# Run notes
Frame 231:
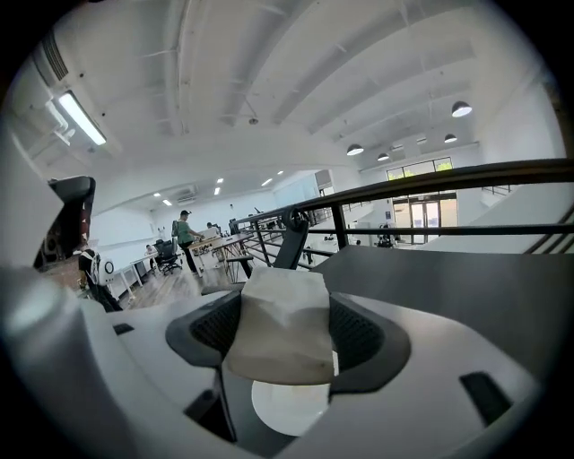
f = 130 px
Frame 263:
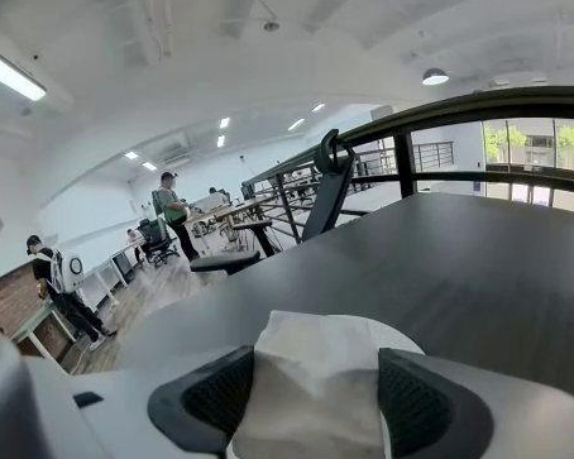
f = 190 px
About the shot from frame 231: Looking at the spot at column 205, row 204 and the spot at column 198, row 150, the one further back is the spot at column 205, row 204.
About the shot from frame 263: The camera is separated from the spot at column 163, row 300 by 2.24 m.
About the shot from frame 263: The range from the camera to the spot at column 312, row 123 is 6.56 m.
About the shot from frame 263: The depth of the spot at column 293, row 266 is 0.31 m.
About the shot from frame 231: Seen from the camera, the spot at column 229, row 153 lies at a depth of 3.23 m.
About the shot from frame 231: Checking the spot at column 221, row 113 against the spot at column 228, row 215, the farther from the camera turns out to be the spot at column 228, row 215.
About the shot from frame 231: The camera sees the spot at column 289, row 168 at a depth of 4.46 m.
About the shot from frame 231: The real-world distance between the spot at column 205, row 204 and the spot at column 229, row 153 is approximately 4.61 m.
